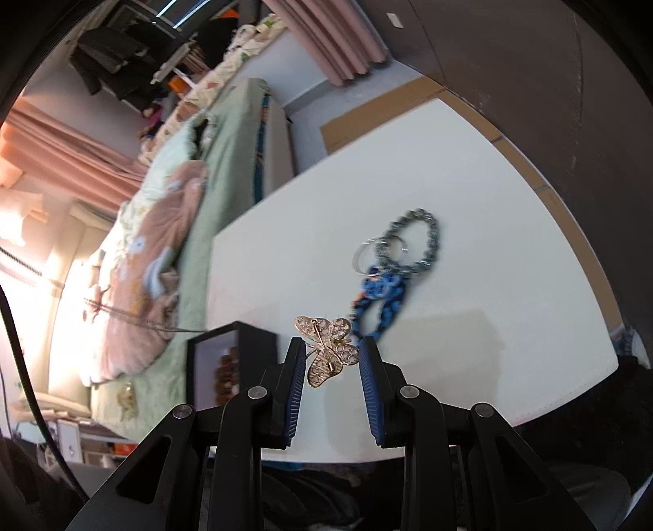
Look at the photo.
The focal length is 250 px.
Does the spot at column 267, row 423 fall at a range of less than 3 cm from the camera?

No

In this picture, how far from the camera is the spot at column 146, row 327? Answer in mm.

392 mm

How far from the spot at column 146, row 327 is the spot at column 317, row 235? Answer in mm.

390 mm

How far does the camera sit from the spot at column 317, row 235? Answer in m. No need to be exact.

0.28 m

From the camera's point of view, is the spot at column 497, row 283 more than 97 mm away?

Yes

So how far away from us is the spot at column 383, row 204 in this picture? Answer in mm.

245 mm

